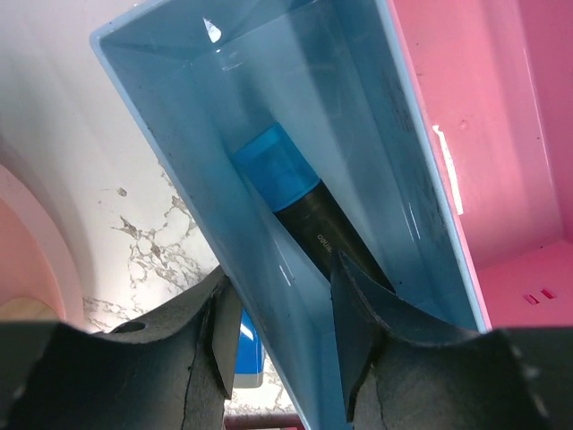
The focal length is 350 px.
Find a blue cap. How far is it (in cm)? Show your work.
Location: (277, 169)
Edges: (254, 138), (298, 199)
Apparent size = √((298 - 254)² + (199 - 138)²) = 75 px
Actual size ≈ 3.3 cm
Distance = focal length × actual size / apparent size = 350 × 3.3 / 75 = 15.4 cm
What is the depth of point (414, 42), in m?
0.15
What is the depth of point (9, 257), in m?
0.16
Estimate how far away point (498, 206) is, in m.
0.18
